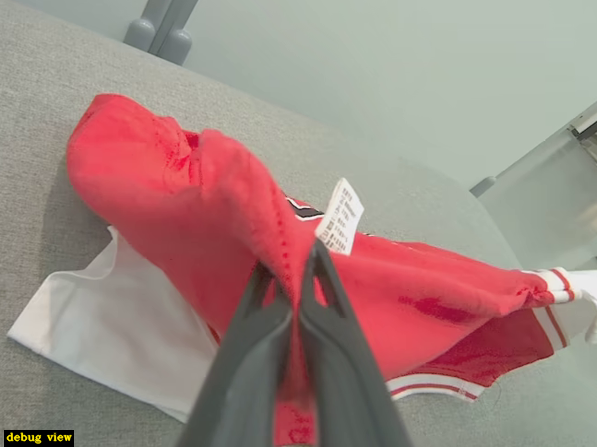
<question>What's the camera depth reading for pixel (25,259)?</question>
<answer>Roughly 23.9 cm.</answer>
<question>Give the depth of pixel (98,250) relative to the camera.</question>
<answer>Depth: 26.8 cm.</answer>
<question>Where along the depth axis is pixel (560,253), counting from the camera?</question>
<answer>229.3 cm from the camera.</answer>
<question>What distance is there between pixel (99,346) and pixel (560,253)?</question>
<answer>Roughly 249.6 cm in a straight line.</answer>
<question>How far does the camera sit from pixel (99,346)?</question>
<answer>Maybe 23.9 cm.</answer>
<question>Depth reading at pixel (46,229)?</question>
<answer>25.6 cm, roughly.</answer>
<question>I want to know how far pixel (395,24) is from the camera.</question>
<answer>It's roughly 82.1 cm from the lens.</answer>
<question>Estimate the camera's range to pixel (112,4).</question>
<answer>Depth: 66.5 cm.</answer>
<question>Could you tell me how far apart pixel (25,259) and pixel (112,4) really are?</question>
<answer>About 56.9 cm, straight-line.</answer>
